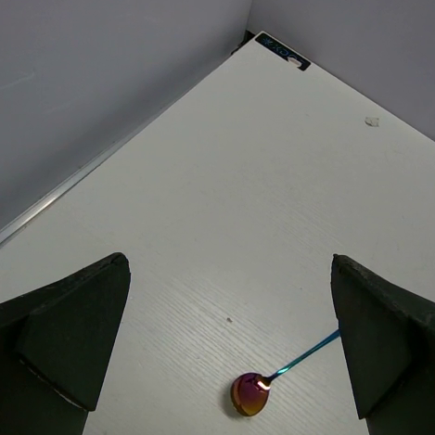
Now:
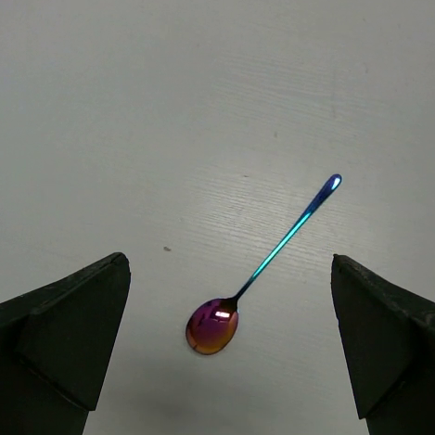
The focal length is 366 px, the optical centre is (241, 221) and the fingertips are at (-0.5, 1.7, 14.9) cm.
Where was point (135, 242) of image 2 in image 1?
[206, 306]
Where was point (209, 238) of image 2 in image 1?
[263, 324]
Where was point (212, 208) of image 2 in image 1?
[271, 303]
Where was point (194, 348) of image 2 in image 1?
[237, 405]
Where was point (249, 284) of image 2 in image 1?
[283, 371]
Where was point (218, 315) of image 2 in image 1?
[259, 385]
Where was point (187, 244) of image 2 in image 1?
[246, 322]
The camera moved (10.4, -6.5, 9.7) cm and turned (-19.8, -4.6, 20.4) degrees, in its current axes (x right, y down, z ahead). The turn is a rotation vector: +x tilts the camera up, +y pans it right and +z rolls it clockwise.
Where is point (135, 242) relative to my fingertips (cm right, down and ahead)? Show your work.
Same point in image 1: (206, 306)
Lens distortion: small
Without the rotation = (206, 306) rotated by (19.8, 4.6, -20.4) degrees = (244, 182)
Shift in x = 244 - 135 = 109 px
Pixels from centre = 244 - 241 = 3 px
Depth = (focal length × move right - pixels from centre × move ahead) / shift = (366 × 10.4 - 3 × 9.7) / 109 = (3806.4 - 29.1) / 109 = 3777.3 / 109 = 34.7 cm
Right of the camera = (x - centre x) × depth / focal length = (135 - 241) × 34.7 / 366 = -10.0 cm
Down from the camera = (y - centre y) × depth / focal length = (242 - 221) × 34.7 / 366 = 2.0 cm
Offset = (right, down, depth) - fingertips = (-10.0, 2.0, 34.7) - (-0.5, 1.7, 14.9) = (-9.5, 0.3, 19.8) cm
Between the fingers? no
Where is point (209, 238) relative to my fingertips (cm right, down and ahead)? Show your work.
Same point in image 1: (263, 324)
Lens distortion: small
Without the rotation = (263, 324) rotated by (19.8, 4.6, -20.4) degrees = (303, 179)
Shift in x = 303 - 209 = 94 px
Pixels from centre = 303 - 241 = 62 px
Depth = (focal length × move right - pixels from centre × move ahead) / shift = (366 × 10.4 - 62 × 9.7) / 94 = (3806.4 - 601.4) / 94 = 3205 / 94 = 34.1 cm
Right of the camera = (x - centre x) × depth / focal length = (209 - 241) × 34.1 / 366 = -3.0 cm
Down from the camera = (y - centre y) × depth / focal length = (238 - 221) × 34.1 / 366 = 1.6 cm
Offset = (right, down, depth) - fingertips = (-3.0, 1.6, 34.1) - (-0.5, 1.7, 14.9) = (-2.5, -0.1, 19.2) cm
Between the fingers? no
